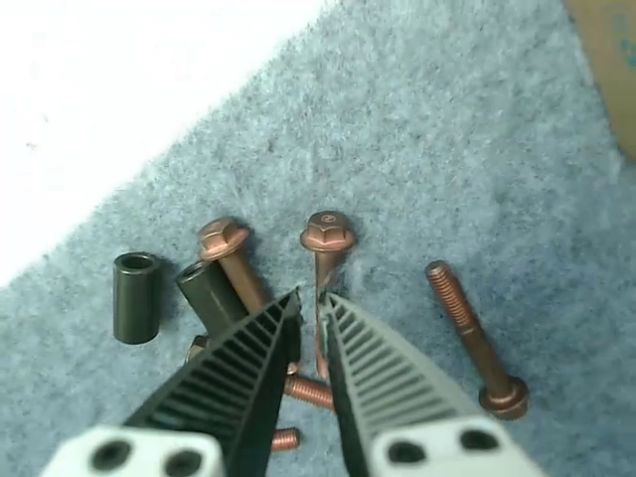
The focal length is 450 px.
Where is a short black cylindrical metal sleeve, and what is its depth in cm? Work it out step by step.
Location: (135, 268)
Endpoints: (137, 252), (137, 343)
Size in the image = 343 - 252 = 91 px
True size ≈ 3.7 cm
Depth = focal length × true size / size in the image = 450 × 3.7 / 91 = 18.3 cm
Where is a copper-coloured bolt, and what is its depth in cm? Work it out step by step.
Location: (504, 395)
Endpoints: (426, 276), (518, 418)
Size in the image = √((518 - 426)² + (418 - 276)²) = 169 px
True size ≈ 7.2 cm
Depth = focal length × true size / size in the image = 450 × 7.2 / 169 = 19.2 cm
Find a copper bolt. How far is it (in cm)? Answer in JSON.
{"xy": [301, 388], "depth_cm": 19.6}
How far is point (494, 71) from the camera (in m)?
0.155
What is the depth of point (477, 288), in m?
0.182
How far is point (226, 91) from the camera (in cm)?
16.3
